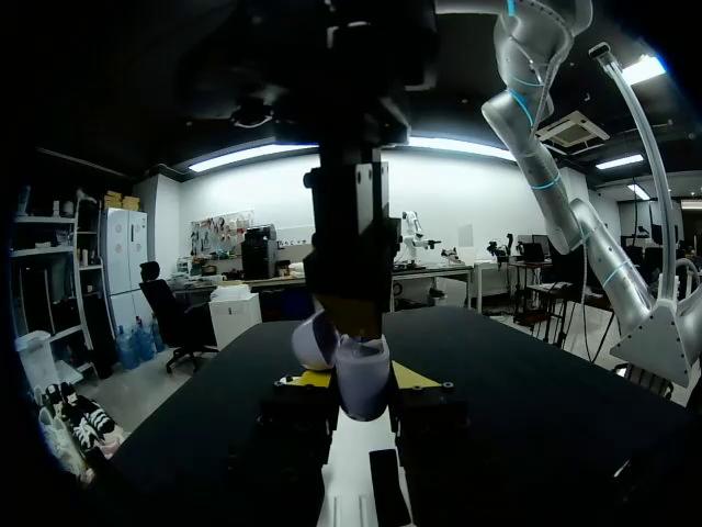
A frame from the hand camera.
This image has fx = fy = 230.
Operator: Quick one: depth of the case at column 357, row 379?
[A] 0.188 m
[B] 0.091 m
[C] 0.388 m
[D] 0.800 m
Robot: B
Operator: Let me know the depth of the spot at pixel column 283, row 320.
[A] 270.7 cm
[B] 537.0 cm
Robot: A
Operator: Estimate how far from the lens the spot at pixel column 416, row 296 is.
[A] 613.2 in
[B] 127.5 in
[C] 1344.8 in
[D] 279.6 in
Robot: B
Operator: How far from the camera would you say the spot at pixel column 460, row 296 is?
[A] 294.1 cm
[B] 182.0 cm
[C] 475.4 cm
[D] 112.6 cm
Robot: A
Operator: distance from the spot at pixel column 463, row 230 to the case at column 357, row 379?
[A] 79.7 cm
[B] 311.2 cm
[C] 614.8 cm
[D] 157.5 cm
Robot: B
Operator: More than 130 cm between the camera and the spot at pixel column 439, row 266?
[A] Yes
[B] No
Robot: A
